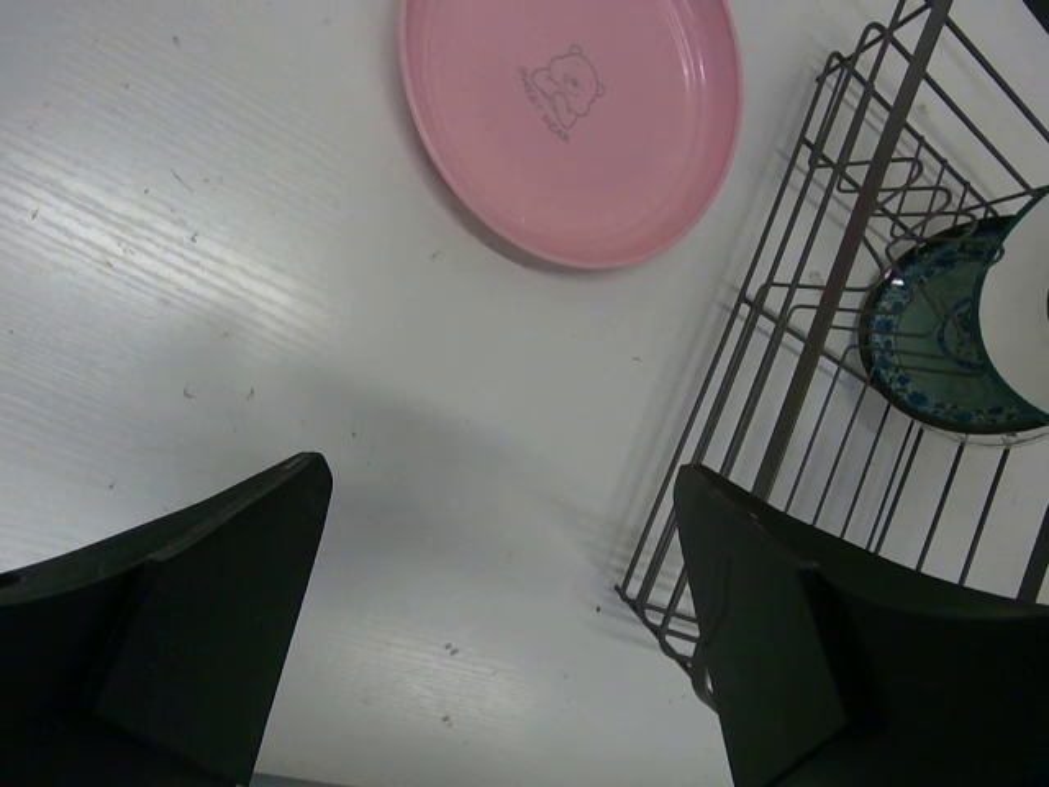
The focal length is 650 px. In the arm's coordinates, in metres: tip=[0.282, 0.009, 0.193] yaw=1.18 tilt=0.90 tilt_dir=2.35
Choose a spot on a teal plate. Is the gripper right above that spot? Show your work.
Teal plate: pixel (935, 336)
Going straight down, the gripper lands at: (346, 407)
Offset right in the image ≈ 0.378 m
Offset up in the image ≈ 0.040 m
Image right, in the arm's axes = (cos(yaw), sin(yaw)) = (cos(1.18), sin(1.18)) = (0.381, 0.925)
Image up, in the arm's axes = (-sin(yaw), cos(yaw)) = (-0.925, 0.381)
Move = offset right × image right + offset up × image up = 0.378 × (0.381, 0.925) + 0.040 × (-0.925, 0.381) = (0.107, 0.365) m
Goal = tip + move = (0.282, 0.009) + (0.107, 0.365) = (0.389, 0.374) m
Distance to move = √(0.107² + 0.365²) = 0.380 m
Lined up (within 0.02 m)? 0.380 ≥ 0.02, so no
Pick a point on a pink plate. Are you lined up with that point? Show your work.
Pink plate: pixel (571, 118)
Going straight down, the gripper lands at: (346, 407)
Offset right in the image ≈ 0.118 m
Offset up in the image ≈ 0.152 m
Image right, in the arm's axes = (cos(yaw), sin(yaw)) = (cos(1.18), sin(1.18)) = (0.381, 0.925)
Image up, in the arm's axes = (-sin(yaw), cos(yaw)) = (-0.925, 0.381)
Move = offset right × image right + offset up × image up = 0.118 × (0.381, 0.925) + 0.152 × (-0.925, 0.381) = (-0.096, 0.167) m
Goal = tip + move = (0.282, 0.009) + (-0.096, 0.167) = (0.186, 0.176) m
Distance to move = √((-0.096)² + 0.167²) = 0.193 m
Lined up (within 0.02 m)? 0.193 ≥ 0.02, so no
